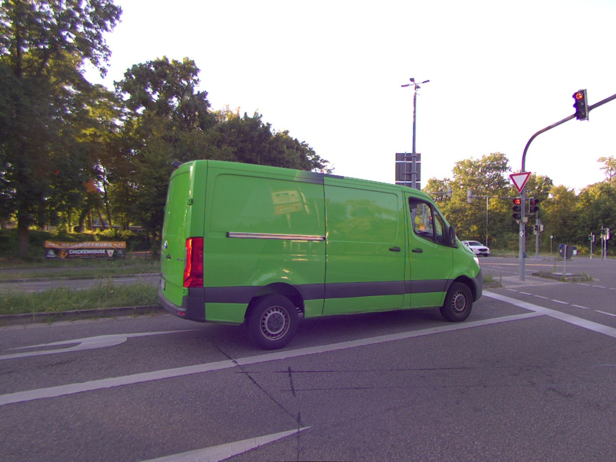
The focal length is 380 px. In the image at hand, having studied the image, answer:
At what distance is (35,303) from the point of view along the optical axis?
6471mm

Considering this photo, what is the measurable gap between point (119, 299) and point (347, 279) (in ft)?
14.1

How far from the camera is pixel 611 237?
57.7m

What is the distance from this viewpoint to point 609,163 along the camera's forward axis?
78938mm

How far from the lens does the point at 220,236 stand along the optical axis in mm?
4598

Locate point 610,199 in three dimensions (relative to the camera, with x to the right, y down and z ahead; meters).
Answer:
(53.34, -5.38, 66.09)

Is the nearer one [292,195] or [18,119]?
[292,195]

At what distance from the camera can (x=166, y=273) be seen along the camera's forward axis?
4929 mm

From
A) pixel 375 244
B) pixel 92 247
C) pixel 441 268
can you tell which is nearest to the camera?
pixel 375 244

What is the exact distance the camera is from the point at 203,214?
4498mm

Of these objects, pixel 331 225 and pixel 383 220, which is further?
pixel 383 220

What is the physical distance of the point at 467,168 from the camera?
75.0 metres

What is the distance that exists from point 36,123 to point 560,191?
71499mm

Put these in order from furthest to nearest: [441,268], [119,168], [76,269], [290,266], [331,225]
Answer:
1. [119,168]
2. [76,269]
3. [441,268]
4. [331,225]
5. [290,266]

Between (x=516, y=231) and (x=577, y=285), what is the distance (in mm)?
61939

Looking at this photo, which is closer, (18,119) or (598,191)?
(18,119)

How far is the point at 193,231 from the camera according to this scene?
173 inches

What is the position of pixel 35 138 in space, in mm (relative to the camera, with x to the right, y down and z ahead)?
(-14764, -4836, 20837)

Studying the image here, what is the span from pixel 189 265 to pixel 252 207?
40.8 inches

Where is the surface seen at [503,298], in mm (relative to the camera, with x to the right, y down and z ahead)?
(4722, 1568, 9058)

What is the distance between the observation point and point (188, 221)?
4441 mm

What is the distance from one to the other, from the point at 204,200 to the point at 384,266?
2909mm

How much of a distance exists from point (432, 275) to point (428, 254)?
36 centimetres
